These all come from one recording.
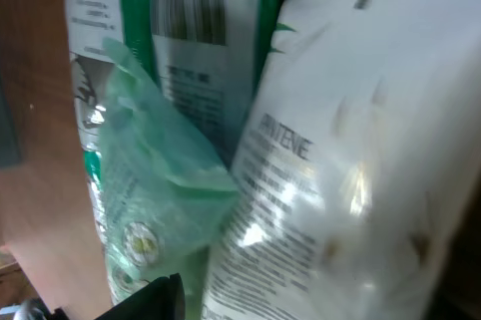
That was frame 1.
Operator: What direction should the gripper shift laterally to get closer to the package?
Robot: right
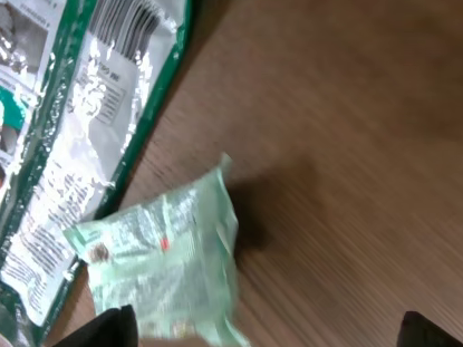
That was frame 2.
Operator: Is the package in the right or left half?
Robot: left
